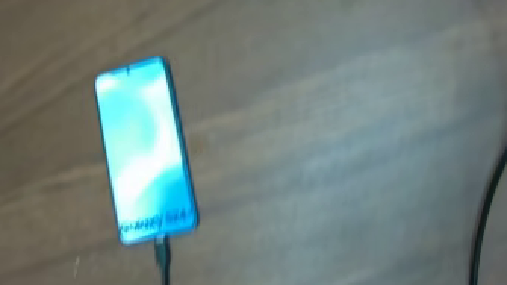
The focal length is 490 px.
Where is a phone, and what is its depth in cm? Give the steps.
Position in the image: (155, 208)
Edge pixels: (128, 65), (160, 235)
Apparent span = √((160 - 128)² + (235 - 65)²) = 173 px
Real span ≈ 15.7 cm
Distance from the camera = focal length × real span / apparent span = 490 × 15.7 / 173 = 44.5 cm
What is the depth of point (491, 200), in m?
0.370
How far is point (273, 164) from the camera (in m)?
0.418
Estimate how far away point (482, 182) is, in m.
0.374
